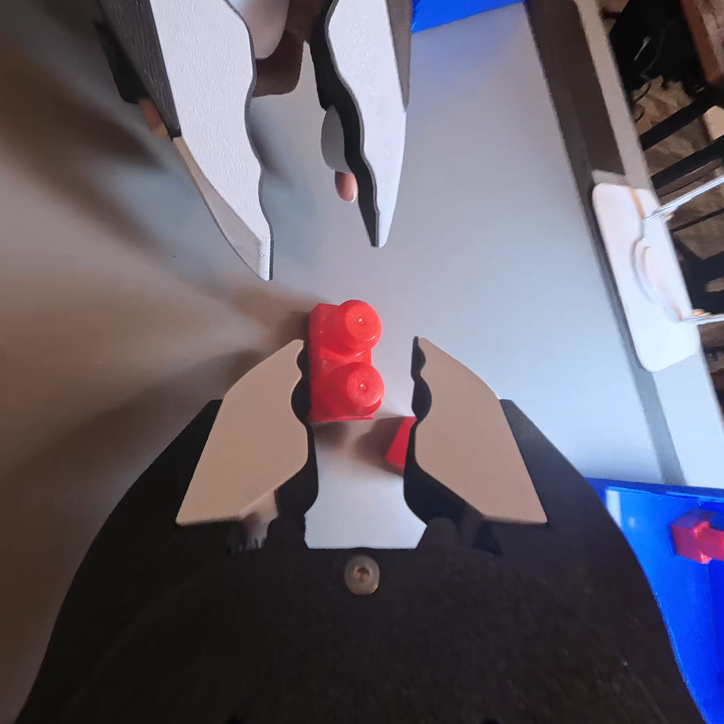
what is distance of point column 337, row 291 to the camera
About 19.0cm from the camera.
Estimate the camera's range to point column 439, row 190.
Roughly 24.2cm.
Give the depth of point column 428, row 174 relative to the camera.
It's 24.0cm away.
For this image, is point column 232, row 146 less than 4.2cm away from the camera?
no
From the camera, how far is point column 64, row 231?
It's roughly 13.5cm from the lens.
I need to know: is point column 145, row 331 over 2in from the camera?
yes
